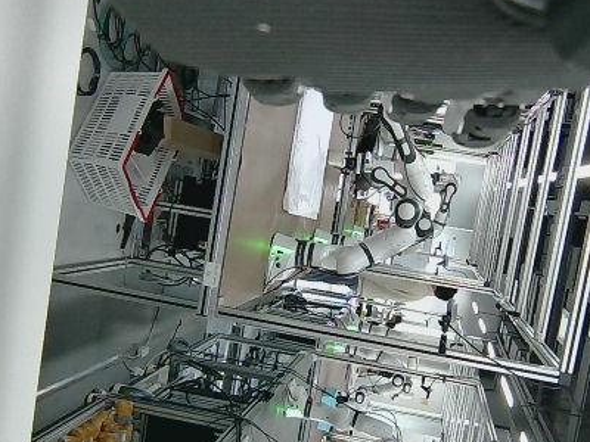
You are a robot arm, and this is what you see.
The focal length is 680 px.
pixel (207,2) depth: 10 cm
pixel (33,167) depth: 104 cm
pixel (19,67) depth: 100 cm
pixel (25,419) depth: 109 cm
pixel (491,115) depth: 20 cm
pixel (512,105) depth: 19 cm
